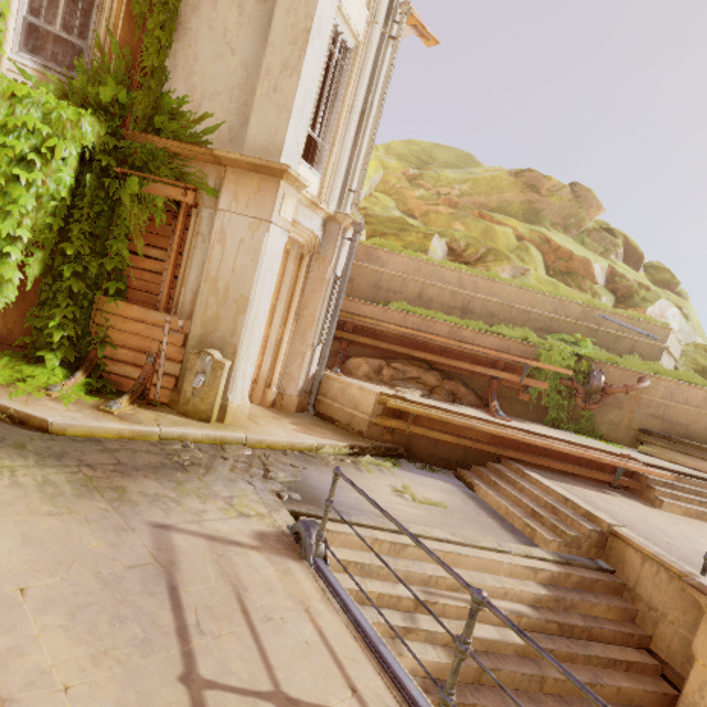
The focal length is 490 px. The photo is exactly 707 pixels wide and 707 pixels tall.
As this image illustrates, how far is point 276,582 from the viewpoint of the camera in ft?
14.1

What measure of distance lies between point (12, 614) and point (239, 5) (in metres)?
9.42

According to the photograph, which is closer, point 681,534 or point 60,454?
point 60,454

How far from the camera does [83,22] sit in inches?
493

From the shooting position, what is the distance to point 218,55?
8484mm

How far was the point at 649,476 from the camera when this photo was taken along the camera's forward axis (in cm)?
1057

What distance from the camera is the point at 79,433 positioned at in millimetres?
6377

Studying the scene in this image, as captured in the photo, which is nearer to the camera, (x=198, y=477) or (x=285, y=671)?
(x=285, y=671)

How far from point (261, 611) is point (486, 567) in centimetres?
379

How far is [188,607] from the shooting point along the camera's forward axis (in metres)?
3.59

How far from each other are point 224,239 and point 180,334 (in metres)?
1.84

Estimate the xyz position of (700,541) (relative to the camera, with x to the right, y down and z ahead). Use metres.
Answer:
(5.43, 3.01, 8.18)

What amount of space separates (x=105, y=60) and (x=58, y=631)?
29.0ft

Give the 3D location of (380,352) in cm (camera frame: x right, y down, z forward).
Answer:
(65, 1, 1327)

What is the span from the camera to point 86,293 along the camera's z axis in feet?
27.4

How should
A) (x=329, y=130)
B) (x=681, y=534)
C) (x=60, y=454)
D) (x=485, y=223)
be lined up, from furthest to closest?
(x=485, y=223) > (x=329, y=130) > (x=681, y=534) > (x=60, y=454)

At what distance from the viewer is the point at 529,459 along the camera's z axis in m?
10.3

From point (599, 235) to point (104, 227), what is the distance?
2426cm

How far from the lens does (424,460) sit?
1058cm

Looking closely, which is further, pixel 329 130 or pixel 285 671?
pixel 329 130

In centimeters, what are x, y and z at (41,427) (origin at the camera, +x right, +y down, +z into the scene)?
(-421, 100, 614)

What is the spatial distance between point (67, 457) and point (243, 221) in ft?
15.5

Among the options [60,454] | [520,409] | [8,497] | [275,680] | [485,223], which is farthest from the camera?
[485,223]
